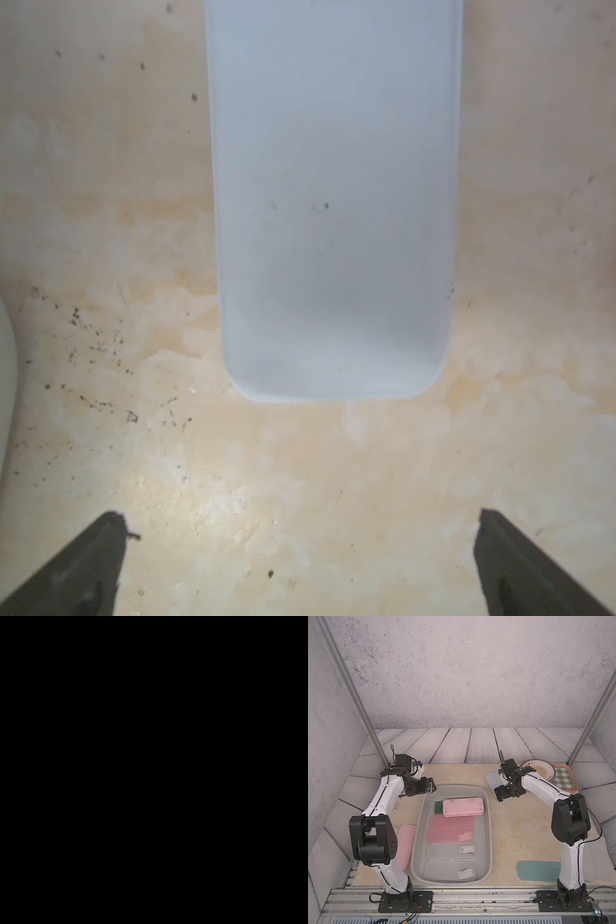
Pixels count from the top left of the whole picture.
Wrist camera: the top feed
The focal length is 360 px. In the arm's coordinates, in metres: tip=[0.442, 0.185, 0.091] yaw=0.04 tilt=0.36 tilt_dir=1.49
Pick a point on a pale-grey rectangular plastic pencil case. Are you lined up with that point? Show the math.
Pale-grey rectangular plastic pencil case: pixel (331, 194)
Where the gripper would land: (297, 406)
Error right in the picture ≈ 0.011 m
Error up in the picture ≈ 0.084 m
Picture right, in the arm's axes = (cos(yaw), sin(yaw)) = (cos(0.04), sin(0.04)) = (0.999, 0.040)
Picture up, in the arm's axes = (-sin(yaw), cos(yaw)) = (-0.040, 0.999)
Move = error right × picture right + error up × picture up = 0.011 × (0.999, 0.040) + 0.084 × (-0.040, 0.999) = (0.008, 0.084) m
Goal = tip + move = (0.442, 0.185) + (0.008, 0.084) = (0.450, 0.269) m
Distance to move = √(0.008² + 0.084²) = 0.084 m
Lined up (within 0.02 m)? 0.084 ≥ 0.02, so no
